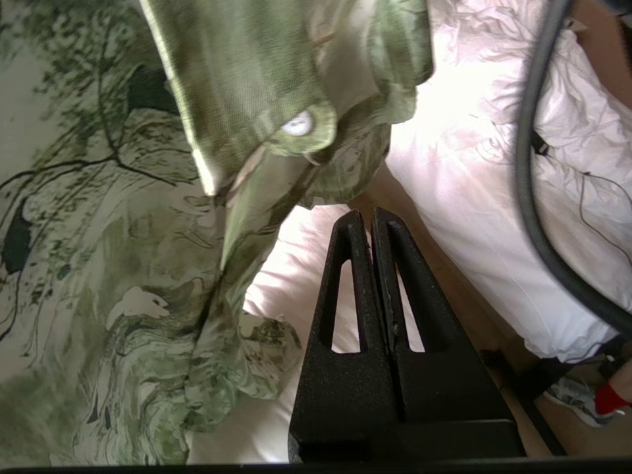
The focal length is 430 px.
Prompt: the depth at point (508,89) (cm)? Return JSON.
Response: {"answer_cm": 121.3}

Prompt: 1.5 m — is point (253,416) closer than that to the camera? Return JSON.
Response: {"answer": true}

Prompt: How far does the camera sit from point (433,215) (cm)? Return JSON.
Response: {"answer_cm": 140.4}

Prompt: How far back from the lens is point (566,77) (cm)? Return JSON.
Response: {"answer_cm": 131.2}

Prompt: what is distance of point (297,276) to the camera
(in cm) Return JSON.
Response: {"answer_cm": 81.6}

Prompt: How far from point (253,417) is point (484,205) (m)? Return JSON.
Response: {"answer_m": 0.921}

